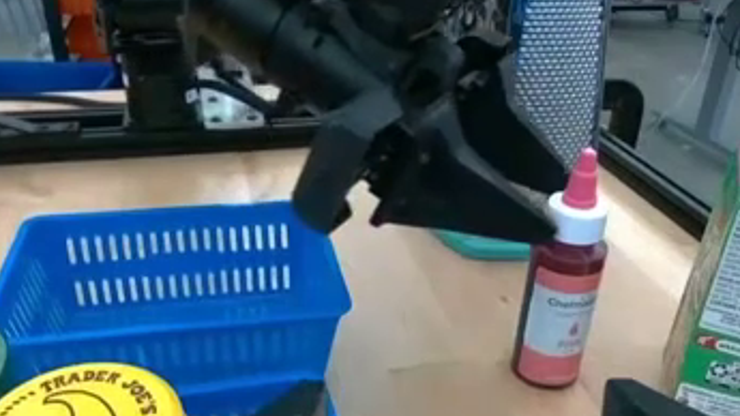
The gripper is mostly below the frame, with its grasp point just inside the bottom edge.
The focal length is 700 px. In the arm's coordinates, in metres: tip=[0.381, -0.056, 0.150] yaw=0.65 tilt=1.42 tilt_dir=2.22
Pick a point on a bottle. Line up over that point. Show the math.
Bottle: pixel (567, 296)
Spot straight below the gripper: below the image
Offset right in the image ≈ 0.070 m
Offset up in the image ≈ 0.191 m
Image right, in the arm's axes = (cos(yaw), sin(yaw)) = (cos(0.65), sin(0.65)) = (0.796, 0.605)
Image up, in the arm's axes = (-sin(yaw), cos(yaw)) = (-0.605, 0.796)
Move = offset right × image right + offset up × image up = 0.070 × (0.796, 0.605) + 0.191 × (-0.605, 0.796) = (-0.060, 0.194) m
Target = tip + move = (0.381, -0.056) + (-0.060, 0.194) = (0.321, 0.138) m
Distance to move = √((-0.060)² + 0.194²) = 0.203 m
Lined up already (within 0.02 m)? 0.203 ≥ 0.02, so no
